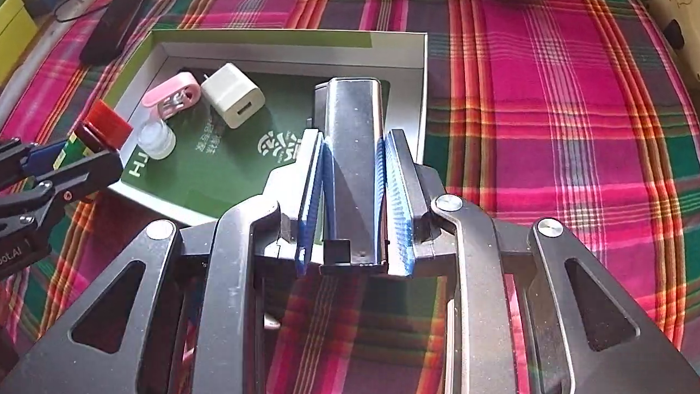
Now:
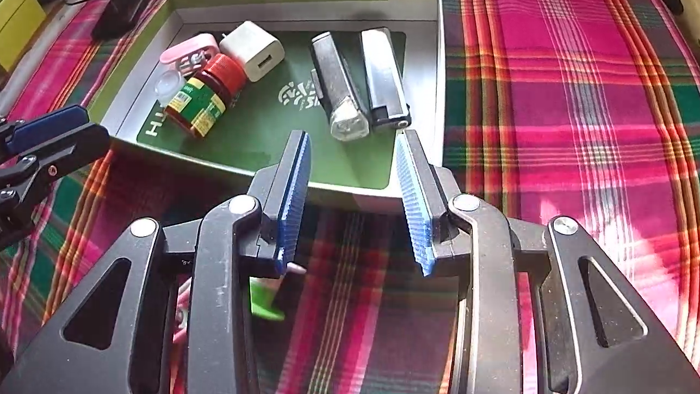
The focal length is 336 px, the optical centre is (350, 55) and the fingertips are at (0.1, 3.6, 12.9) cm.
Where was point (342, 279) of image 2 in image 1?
[316, 331]
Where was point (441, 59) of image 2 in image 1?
[424, 113]
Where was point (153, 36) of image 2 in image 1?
[139, 66]
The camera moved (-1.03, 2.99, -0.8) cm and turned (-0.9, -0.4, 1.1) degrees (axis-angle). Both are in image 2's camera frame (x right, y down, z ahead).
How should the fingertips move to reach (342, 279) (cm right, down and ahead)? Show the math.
In image 1: (316, 331)
Lens distortion: too large to triangulate
Depth by eye ≈ 13.8 cm
Right of the camera ≈ -0.4 cm
Down from the camera ≈ 11.0 cm
Offset = (right, down, depth) - fingertips = (-0.4, 11.0, 13.8) - (0.1, 3.6, 12.9) = (-0.5, 7.4, 0.9) cm
Would closing now pinch that exact spot? no
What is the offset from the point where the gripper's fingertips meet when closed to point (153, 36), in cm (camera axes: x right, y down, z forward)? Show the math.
In image 1: (139, 66)
Lens distortion: too large to triangulate
Depth by eye ≈ 25.9 cm
Right of the camera ≈ -17.3 cm
Down from the camera ≈ -1.7 cm
Offset = (right, down, depth) - fingertips = (-17.3, -1.7, 25.9) - (0.1, 3.6, 12.9) = (-17.4, -5.3, 13.0) cm
Would closing now pinch that exact spot? no
